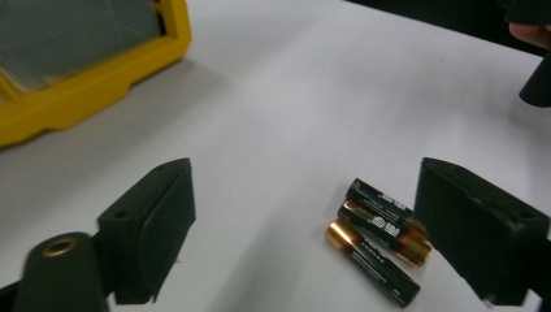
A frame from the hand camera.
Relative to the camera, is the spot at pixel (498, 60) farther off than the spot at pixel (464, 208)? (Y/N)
Y
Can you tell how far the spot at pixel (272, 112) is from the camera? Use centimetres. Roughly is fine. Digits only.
23
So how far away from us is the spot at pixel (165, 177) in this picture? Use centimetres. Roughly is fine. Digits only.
8
